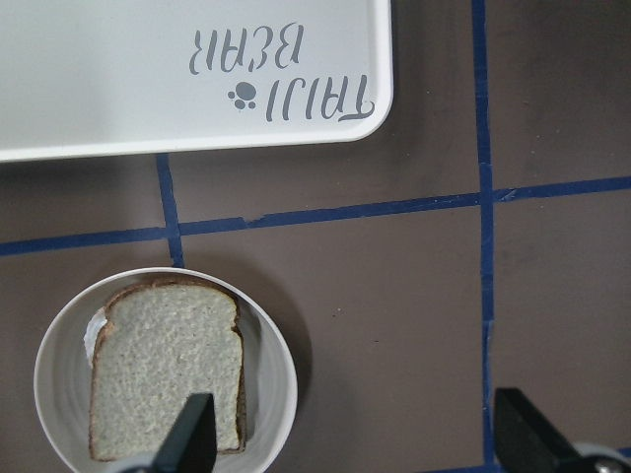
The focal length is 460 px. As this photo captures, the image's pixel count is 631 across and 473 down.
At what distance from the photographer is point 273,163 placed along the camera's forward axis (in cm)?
34.8

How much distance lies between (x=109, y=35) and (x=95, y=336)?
0.221 m

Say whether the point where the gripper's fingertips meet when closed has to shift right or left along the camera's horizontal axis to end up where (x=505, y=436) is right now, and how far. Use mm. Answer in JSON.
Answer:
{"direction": "right", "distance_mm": 45}

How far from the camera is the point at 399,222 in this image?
0.360 metres

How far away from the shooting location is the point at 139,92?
13.12 inches

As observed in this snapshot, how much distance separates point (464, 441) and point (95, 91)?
1.351ft

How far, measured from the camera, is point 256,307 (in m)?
0.340

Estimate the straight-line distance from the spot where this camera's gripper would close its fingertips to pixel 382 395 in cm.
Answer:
24.2

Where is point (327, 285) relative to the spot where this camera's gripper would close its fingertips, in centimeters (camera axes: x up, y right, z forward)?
(1.8, -0.6, 20.7)

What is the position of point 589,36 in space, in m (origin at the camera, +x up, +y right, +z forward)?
(0.148, 0.202, 0.342)

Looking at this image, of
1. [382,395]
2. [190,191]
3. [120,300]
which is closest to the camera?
[120,300]

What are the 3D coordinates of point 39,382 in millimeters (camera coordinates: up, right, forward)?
(-115, -216, 347)

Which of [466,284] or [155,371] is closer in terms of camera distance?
[155,371]

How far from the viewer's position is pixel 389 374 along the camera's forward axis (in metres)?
0.382

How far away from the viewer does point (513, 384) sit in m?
0.388

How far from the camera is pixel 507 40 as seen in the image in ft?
1.115

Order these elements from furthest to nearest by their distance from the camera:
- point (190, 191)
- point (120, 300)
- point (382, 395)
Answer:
point (382, 395) → point (190, 191) → point (120, 300)

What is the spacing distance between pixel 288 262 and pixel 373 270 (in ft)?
0.224

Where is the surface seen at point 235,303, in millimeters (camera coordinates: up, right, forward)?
(-53, -65, 343)

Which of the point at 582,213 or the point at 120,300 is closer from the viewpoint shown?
the point at 120,300

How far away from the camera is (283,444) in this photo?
0.391 m

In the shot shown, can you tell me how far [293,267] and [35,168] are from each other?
209 millimetres

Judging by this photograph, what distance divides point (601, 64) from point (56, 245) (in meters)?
0.442

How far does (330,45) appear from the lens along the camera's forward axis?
13.13 inches

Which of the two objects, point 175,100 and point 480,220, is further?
point 480,220

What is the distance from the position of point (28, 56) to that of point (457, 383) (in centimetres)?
41.9

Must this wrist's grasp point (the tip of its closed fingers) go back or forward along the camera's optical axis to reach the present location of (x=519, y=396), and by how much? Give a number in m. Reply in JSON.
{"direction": "back", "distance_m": 0.022}
